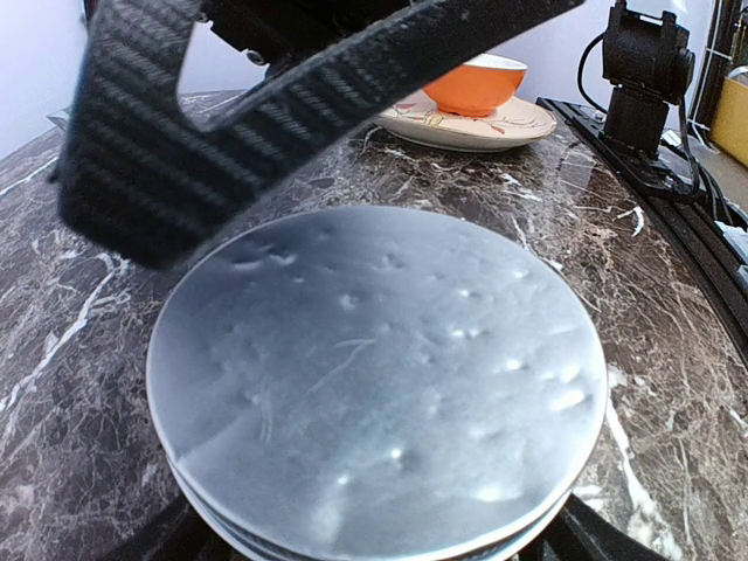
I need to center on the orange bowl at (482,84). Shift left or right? The lateral correction needed for the orange bowl is to the right.
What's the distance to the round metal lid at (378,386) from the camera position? The camera is separated from the round metal lid at (378,386) by 5.9 cm.
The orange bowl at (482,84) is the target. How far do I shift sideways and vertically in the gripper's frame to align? To line the gripper up with the orange bowl at (482,84) in its own frame, it should move 10.0 cm right and 11.9 cm up.
